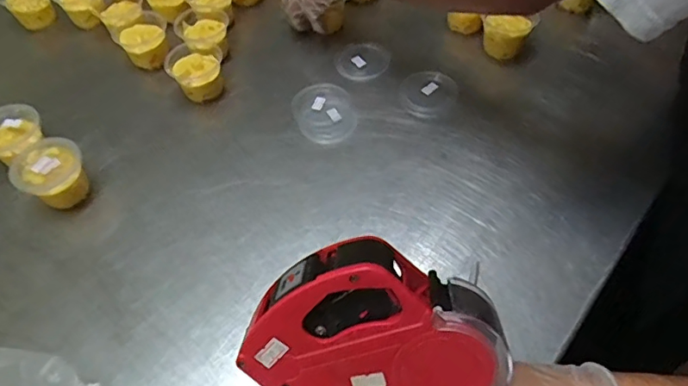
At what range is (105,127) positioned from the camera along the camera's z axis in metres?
0.70

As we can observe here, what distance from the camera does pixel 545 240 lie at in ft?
1.74

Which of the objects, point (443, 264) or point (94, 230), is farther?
point (94, 230)

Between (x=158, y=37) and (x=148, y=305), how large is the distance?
399 millimetres

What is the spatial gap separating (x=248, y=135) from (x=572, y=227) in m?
0.39

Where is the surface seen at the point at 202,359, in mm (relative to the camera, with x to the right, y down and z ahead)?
(-131, 155, 477)

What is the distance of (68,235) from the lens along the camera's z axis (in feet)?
1.93

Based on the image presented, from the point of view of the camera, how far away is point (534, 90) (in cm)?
66.2

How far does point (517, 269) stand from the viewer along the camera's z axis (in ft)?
1.67

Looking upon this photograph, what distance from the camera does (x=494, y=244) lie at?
0.53m

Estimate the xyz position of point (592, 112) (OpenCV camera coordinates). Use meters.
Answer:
(0.300, -0.097, 0.621)

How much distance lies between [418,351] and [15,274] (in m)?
0.48

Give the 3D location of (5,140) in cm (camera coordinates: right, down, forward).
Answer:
(-40.8, -6.3, 62.0)

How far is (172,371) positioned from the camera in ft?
1.56

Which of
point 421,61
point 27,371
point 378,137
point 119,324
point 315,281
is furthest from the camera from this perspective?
point 421,61

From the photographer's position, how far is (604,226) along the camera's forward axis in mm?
538

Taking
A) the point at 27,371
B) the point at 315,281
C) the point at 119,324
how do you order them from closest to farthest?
1. the point at 315,281
2. the point at 27,371
3. the point at 119,324

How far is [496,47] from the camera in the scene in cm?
69.0

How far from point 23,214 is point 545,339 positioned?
60.1cm

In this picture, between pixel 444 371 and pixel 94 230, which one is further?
pixel 94 230

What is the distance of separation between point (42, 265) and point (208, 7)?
1.395 feet

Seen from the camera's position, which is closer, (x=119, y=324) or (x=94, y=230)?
(x=119, y=324)

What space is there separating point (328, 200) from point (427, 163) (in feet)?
0.41
